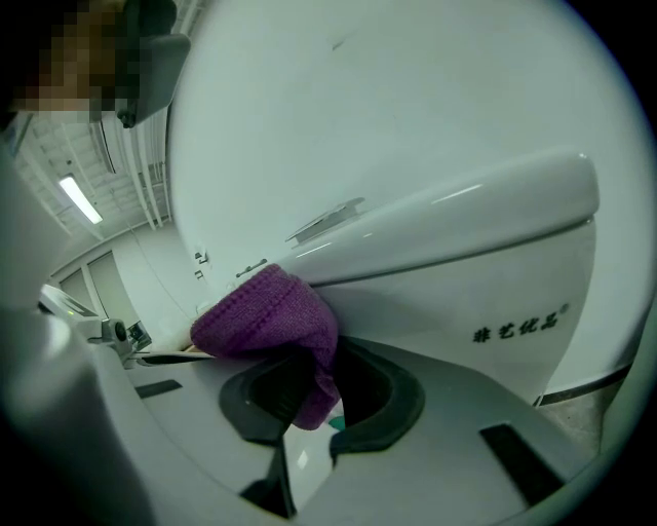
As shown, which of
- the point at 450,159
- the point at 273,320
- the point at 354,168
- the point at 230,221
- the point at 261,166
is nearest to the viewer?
the point at 273,320

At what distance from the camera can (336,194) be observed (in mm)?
293

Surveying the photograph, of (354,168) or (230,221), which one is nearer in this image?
(354,168)

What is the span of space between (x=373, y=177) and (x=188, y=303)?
3449mm

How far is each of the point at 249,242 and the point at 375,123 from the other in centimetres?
56.3

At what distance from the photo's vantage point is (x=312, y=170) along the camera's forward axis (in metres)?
0.296

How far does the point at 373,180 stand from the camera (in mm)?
242

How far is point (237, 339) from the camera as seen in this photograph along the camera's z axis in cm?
7.4

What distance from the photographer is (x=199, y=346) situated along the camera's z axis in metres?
0.067

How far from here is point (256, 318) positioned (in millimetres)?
80

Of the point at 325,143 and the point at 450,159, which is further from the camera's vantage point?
the point at 325,143

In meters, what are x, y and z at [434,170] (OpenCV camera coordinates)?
(0.156, -0.132, 0.183)

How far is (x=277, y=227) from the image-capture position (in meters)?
0.437

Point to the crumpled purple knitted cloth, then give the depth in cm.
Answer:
[266, 316], 8.2 cm

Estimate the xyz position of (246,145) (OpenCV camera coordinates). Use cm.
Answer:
(-24.3, -34.1, 36.7)

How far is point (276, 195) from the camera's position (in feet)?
1.264

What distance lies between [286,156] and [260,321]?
366 mm

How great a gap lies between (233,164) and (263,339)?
0.601m
